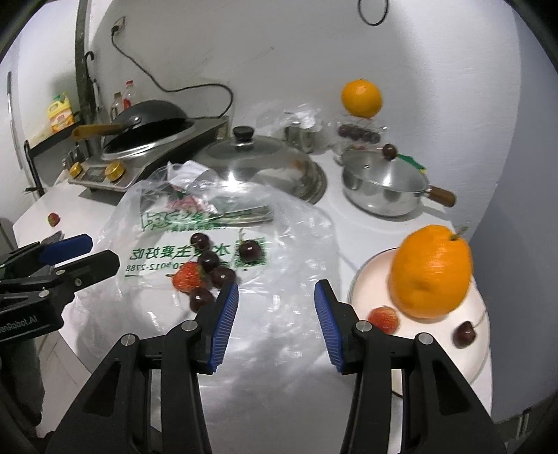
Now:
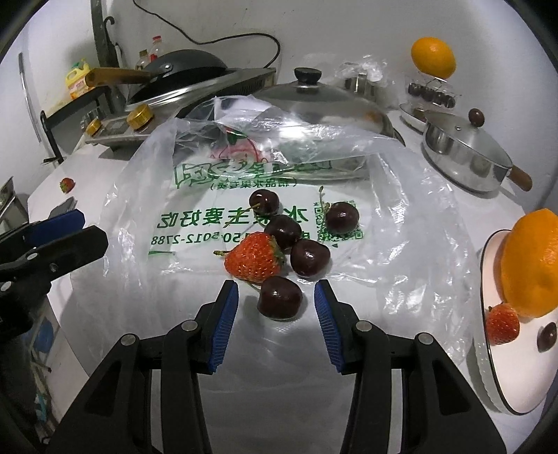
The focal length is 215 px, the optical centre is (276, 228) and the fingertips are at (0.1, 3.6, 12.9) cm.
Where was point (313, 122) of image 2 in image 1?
[244, 177]
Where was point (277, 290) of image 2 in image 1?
[200, 296]
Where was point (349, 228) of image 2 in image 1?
[255, 257]
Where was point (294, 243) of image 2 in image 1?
[213, 268]
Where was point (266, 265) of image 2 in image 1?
[194, 281]
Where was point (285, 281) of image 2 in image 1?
[206, 291]
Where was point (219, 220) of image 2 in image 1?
[171, 254]
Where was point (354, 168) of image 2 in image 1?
[266, 213]
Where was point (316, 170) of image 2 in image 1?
[239, 216]
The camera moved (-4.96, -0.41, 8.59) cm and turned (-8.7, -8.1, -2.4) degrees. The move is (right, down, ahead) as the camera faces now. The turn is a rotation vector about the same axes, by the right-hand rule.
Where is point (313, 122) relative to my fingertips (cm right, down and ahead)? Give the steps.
Match in image 1: (244, 177)
Lens distortion: too large to triangulate
Estimated depth ≈ 23.9 cm
Right of the camera ≈ 4.5 cm
Down from the camera ≈ -13.1 cm
From the fingertips = (right, down, depth) − fingertips = (4.5, -13.1, 23.9) − (0.1, 3.6, 12.9) = (4.4, -16.7, 11.0) cm
Would the fingertips close on that exact spot? no
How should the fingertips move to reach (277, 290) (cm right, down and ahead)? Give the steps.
Match in image 1: (200, 296)
Lens distortion: too large to triangulate
Estimated depth ≈ 12.2 cm
Right of the camera = (x − centre x) × depth / focal length = (277 − 276) × 12.2 / 215 = 0.1 cm
Down from the camera = (y − centre y) × depth / focal length = (290 − 228) × 12.2 / 215 = 3.5 cm
From the fingertips = (right, down, depth) − fingertips = (0.1, 3.5, 12.2) − (0.1, 3.6, 12.9) = (0.0, -0.1, -0.7) cm
Would the fingertips close on that exact spot? yes
